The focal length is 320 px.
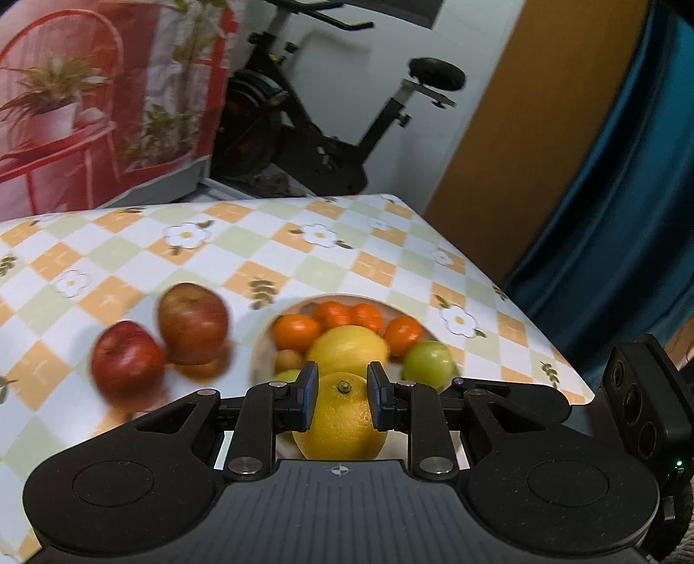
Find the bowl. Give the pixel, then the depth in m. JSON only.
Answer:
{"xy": [260, 343], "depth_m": 0.257}

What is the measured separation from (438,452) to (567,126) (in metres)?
0.873

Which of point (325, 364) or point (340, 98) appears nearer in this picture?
point (325, 364)

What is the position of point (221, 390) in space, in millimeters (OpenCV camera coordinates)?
(-96, 78, 241)

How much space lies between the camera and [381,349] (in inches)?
9.83

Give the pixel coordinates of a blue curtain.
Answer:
[629, 195]

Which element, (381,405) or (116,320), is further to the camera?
(116,320)

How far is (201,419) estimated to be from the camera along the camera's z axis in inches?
3.05

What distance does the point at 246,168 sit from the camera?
128.2cm

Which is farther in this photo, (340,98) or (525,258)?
(340,98)

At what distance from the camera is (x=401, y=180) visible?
1.400 metres

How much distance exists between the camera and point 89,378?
20.0cm

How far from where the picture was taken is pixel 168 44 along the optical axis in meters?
0.642

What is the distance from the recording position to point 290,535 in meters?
0.041

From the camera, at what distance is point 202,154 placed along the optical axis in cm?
112.4

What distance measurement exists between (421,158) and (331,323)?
1.245 meters

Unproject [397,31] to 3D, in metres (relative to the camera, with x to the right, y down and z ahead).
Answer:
(0.233, -1.086, 1.013)

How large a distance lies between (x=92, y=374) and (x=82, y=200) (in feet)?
2.681

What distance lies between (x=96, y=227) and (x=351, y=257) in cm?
34.5

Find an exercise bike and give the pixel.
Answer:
(334, 160)
